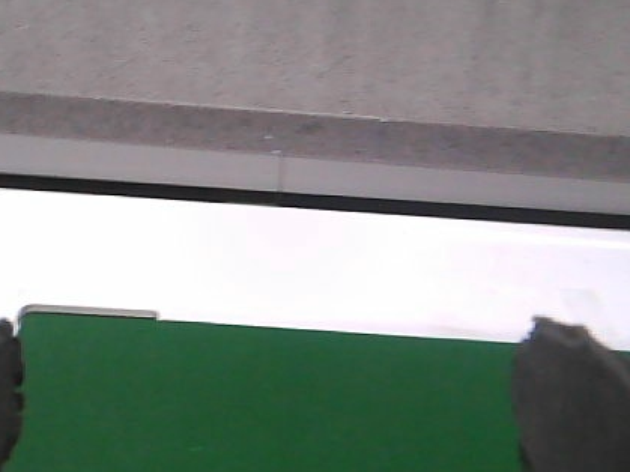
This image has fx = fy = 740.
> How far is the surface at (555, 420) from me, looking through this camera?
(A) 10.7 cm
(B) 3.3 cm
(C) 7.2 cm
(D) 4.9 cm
A
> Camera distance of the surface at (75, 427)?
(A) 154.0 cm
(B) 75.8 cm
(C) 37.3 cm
C
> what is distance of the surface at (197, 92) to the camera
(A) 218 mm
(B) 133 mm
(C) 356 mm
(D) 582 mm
D
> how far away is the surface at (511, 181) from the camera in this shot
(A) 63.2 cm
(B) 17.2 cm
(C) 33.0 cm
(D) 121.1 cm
A
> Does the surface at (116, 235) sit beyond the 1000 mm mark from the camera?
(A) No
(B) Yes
A
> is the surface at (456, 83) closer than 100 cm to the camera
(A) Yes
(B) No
A
